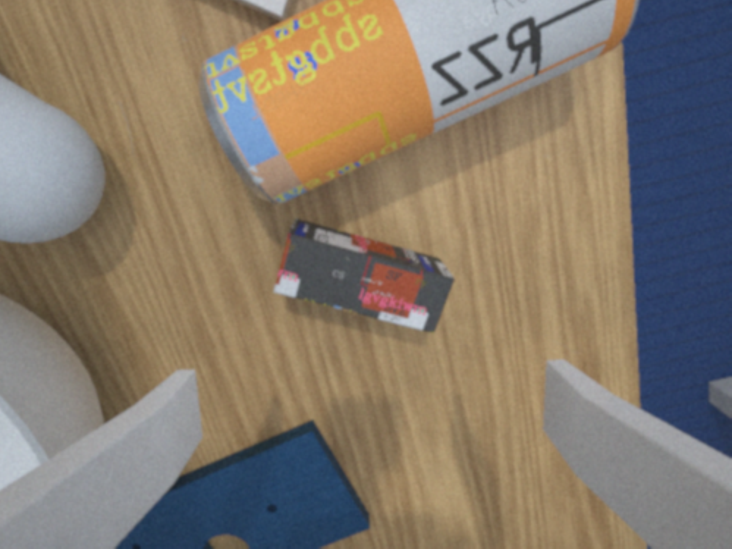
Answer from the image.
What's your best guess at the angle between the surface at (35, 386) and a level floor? 86°
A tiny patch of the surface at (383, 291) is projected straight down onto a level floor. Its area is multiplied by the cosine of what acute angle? 0°
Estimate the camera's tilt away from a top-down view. 19°
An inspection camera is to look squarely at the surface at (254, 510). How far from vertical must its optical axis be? 0°
